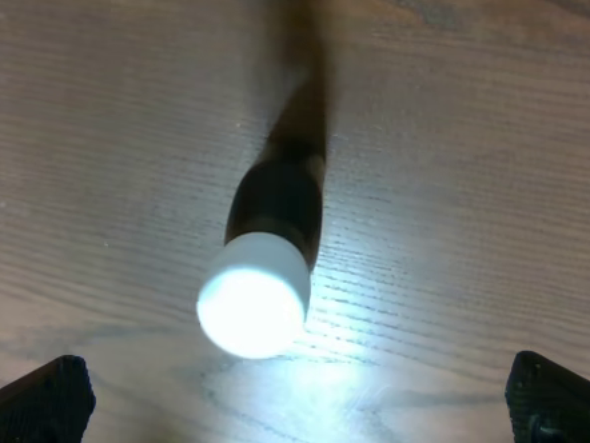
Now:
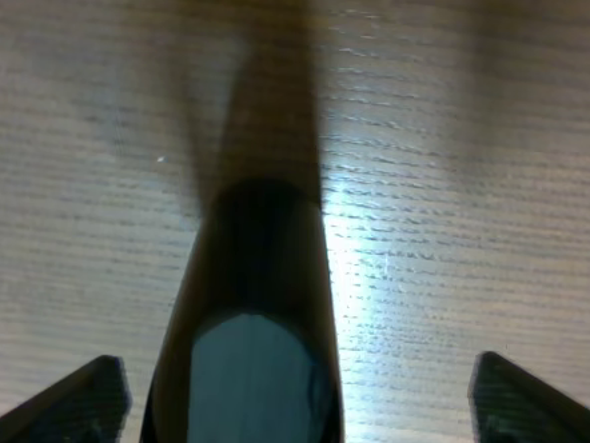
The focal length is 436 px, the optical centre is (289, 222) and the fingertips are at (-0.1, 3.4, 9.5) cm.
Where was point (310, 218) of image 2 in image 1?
[316, 167]
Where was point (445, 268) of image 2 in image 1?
[398, 210]
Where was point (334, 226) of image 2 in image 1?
[330, 174]
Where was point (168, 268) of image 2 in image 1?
[228, 197]
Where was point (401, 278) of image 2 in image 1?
[371, 215]
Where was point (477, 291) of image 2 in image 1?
[419, 229]
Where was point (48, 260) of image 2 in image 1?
[160, 187]
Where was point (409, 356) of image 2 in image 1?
[378, 280]
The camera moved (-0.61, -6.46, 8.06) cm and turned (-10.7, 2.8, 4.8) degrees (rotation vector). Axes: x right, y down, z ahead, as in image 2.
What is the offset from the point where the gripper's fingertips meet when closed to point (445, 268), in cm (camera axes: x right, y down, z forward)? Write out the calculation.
In image 1: (398, 210)
Lens distortion: small
Corrected for the turn = (398, 210) rotated by (10.7, -2.8, -4.8) degrees = (373, 119)
Disparity in y = 119 - 268 = -149 px
Pixels from centre = 119 - 222 = -103 px
Depth = (focal length * move down - pixels from centre * move ahead) / disparity = (436 * (-6.46) - (-103) * 8.06) / (-149) = (-2816.56 - (-830.18)) / (-149) = -1986.38 / (-149) = 13.3 cm
Right of the camera = (x - centre x) * depth / focal length = (445 - 289) * 13.3 / 436 = 4.8 cm
Down from the camera = (y - centre y) * depth / focal length = (268 - 222) * 13.3 / 436 = 1.4 cm
Offset = (right, down, depth) - fingertips = (4.8, 1.4, 13.3) - (-0.1, 3.4, 9.5) = (4.9, -2.0, 3.8) cm
Is that point where the fingertips would close? no
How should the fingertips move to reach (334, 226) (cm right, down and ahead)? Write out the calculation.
In image 1: (330, 174)
Lens distortion: small
Corrected for the turn = (330, 174) rotated by (10.7, -2.8, -4.8) degrees = (302, 87)
Disparity in y = 87 - 226 = -139 px
Pixels from centre = 87 - 222 = -135 px
Depth = (focal length * move down - pixels from centre * move ahead) / disparity = (436 * (-6.46) - (-135) * 8.06) / (-139) = (-2816.56 - (-1088.1)) / (-139) = -1728.46 / (-139) = 12.4 cm
Right of the camera = (x - centre x) * depth / focal length = (334 - 289) * 12.4 / 436 = 1.3 cm
Down from the camera = (y - centre y) * depth / focal length = (226 - 222) * 12.4 / 436 = 0.1 cm
Offset = (right, down, depth) - fingertips = (1.3, 0.1, 12.4) - (-0.1, 3.4, 9.5) = (1.4, -3.3, 2.9) cm
Is that point where the fingertips would close? no
